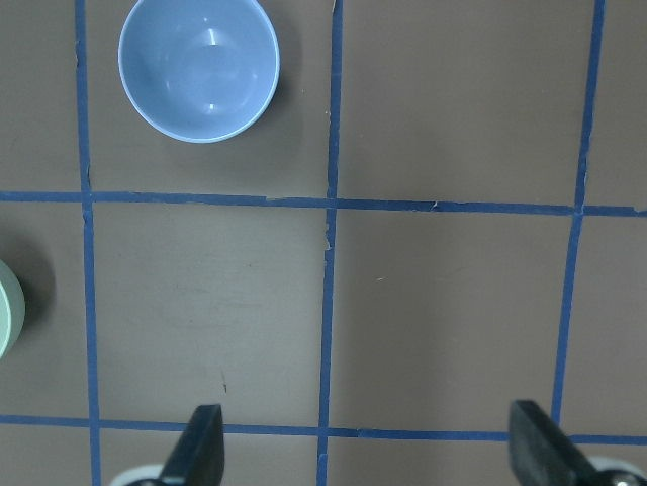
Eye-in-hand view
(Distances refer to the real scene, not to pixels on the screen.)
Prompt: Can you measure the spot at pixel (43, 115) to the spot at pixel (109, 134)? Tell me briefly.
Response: Approximately 6.6 cm.

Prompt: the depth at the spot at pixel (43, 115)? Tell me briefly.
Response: Maybe 45.2 cm.

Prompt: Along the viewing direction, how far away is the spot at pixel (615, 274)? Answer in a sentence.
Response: It's roughly 46.6 cm from the lens.

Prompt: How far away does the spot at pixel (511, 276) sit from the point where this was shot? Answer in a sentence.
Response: It's 46.8 cm away.

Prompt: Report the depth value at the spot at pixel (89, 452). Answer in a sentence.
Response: It's about 50.0 cm away.

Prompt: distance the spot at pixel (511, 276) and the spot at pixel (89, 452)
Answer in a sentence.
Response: The distance is about 47.8 cm.

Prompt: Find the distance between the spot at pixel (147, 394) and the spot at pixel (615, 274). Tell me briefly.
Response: Estimated: 49.2 cm.

